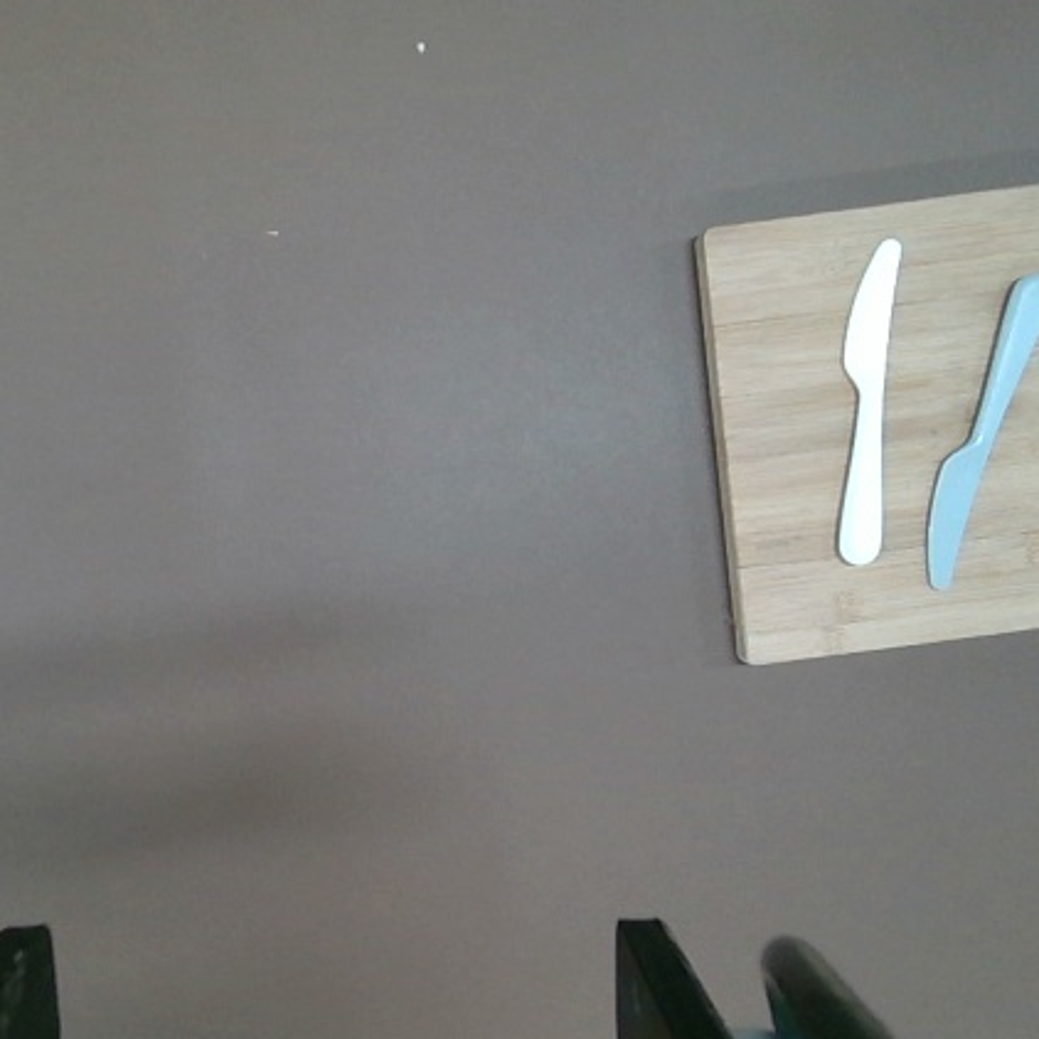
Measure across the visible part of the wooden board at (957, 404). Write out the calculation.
True size ≈ 23.7 cm
Endpoints: (931, 201), (987, 633)
Apparent size = sqrt((987 - 931)^2 + (633 - 201)^2) = 436 px
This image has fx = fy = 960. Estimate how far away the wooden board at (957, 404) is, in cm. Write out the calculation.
Depth = focal length * true size / apparent size = 960 * 23.7 / 436 = 52.2 cm
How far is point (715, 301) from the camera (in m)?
0.51
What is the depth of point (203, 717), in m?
0.54
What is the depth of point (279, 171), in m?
0.52
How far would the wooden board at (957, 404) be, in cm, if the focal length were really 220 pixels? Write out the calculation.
Depth = focal length * true size / apparent size = 220 * 23.7 / 436 = 12.0 cm
